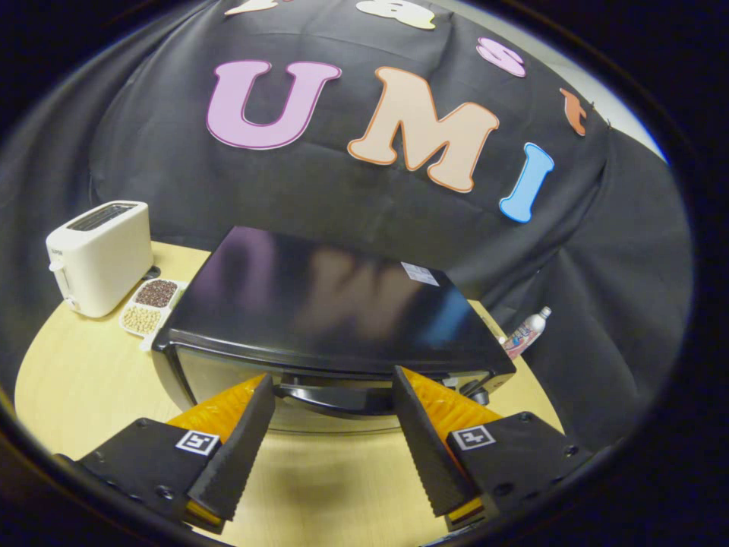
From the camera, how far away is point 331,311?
0.205m

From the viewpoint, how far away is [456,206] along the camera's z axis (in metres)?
0.644

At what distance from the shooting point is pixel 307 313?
0.191m

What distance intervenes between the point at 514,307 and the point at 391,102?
3.252ft

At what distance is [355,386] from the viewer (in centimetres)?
15.8

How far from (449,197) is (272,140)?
18.92 inches

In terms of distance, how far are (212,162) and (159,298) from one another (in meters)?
0.403

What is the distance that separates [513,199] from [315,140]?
0.607 m

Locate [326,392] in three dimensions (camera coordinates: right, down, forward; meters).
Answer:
(-0.021, 0.084, 0.136)

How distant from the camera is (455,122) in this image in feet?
1.601

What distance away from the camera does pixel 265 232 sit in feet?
0.961

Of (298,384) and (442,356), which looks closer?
(298,384)

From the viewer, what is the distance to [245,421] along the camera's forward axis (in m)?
0.079

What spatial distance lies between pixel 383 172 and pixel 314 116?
0.227 meters

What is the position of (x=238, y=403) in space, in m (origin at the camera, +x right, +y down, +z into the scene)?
(-0.060, 0.073, 0.095)

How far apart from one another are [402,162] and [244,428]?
0.624 metres

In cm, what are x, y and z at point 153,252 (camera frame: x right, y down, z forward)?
(-49.2, -6.5, 43.0)

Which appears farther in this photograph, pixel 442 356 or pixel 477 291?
pixel 477 291

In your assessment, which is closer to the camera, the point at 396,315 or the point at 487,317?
the point at 396,315

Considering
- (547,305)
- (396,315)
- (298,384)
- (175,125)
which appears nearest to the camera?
(298,384)

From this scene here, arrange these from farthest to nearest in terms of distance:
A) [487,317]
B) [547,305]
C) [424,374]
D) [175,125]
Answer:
[547,305], [487,317], [175,125], [424,374]

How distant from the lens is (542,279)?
34.95 inches

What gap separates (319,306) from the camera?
0.672 feet
